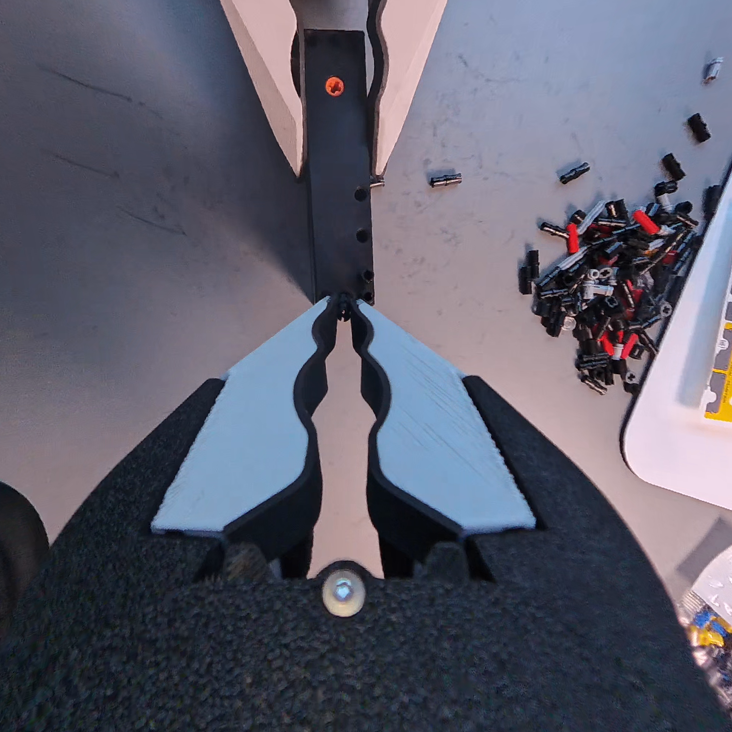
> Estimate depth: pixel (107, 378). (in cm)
It's 20.0cm away.
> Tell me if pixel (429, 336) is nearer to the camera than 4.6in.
Nope
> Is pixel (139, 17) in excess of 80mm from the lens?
Yep
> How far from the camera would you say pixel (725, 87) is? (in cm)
About 22.4cm from the camera.
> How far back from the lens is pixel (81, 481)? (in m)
Depth: 0.207m.
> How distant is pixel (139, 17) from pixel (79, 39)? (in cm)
About 3.0cm, straight-line.
